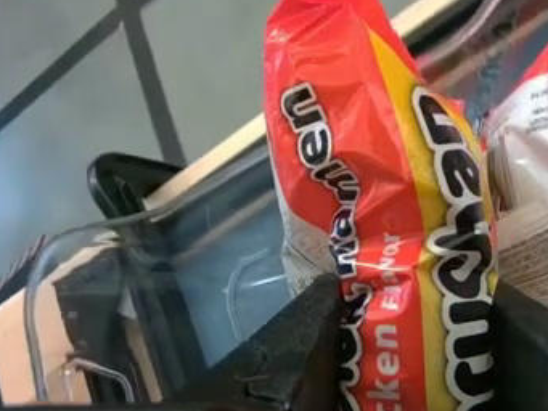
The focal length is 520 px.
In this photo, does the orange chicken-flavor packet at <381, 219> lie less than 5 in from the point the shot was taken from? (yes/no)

yes

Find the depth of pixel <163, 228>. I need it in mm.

316

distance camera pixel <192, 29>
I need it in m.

1.493

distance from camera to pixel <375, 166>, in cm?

9.2

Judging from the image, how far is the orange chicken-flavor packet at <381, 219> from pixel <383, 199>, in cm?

0.4

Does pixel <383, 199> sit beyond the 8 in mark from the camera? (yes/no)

no

